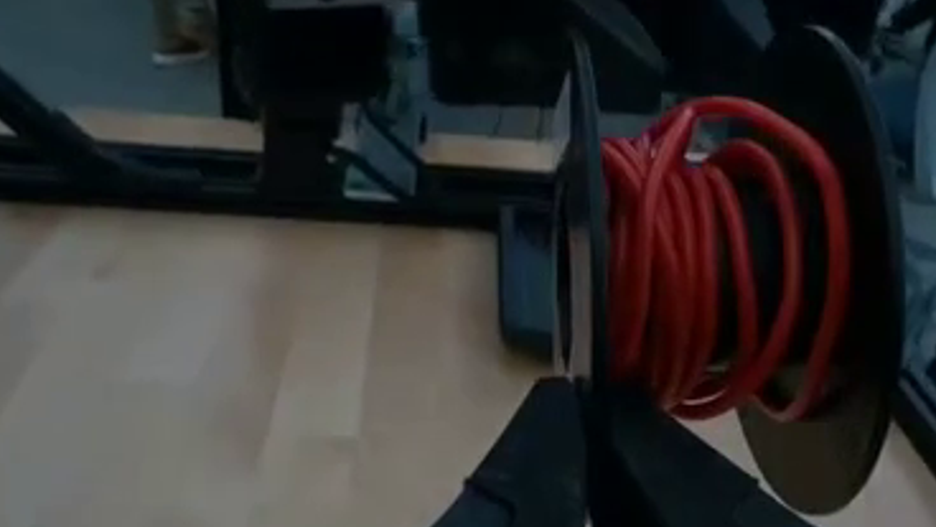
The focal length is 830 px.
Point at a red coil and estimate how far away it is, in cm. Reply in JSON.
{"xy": [677, 202], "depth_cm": 11.4}
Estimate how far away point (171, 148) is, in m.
0.627
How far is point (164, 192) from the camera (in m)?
0.580
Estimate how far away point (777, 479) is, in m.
0.126
